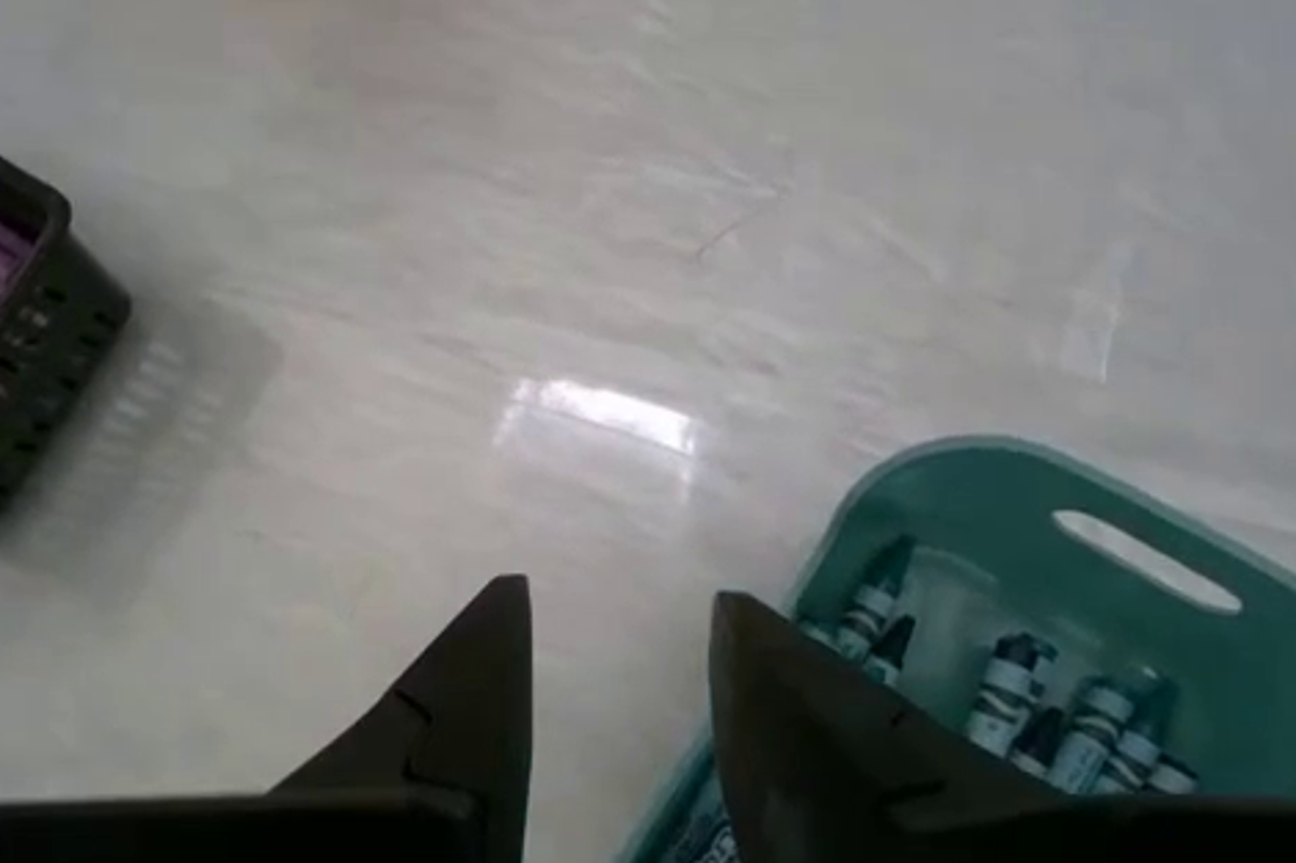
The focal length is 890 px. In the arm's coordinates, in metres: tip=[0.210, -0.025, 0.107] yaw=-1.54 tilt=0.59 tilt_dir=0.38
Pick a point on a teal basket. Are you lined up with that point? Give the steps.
Teal basket: pixel (1085, 569)
Where the gripper would land: (688, 640)
Gap right in the image: about 0.080 m
Gap up in the image: about 0.014 m
Image right, in the arm's axes = (cos(yaw), sin(yaw)) = (cos(-1.54), sin(-1.54)) = (0.031, -1.000)
Image up, in the arm's axes = (-sin(yaw), cos(yaw)) = (1.000, 0.031)
Move = gap right * image right + gap up * image up = 0.080 * (0.031, -1.000) + 0.014 * (1.000, 0.031) = (0.016, -0.080) m
New position = tip + move = (0.210, -0.025) + (0.016, -0.080) = (0.226, -0.105) m
Length of the move = sqrt(0.016^2 + (-0.080)^2) = 0.082 m
Lined up (within 0.02 m)? 0.082 >= 0.02, so no
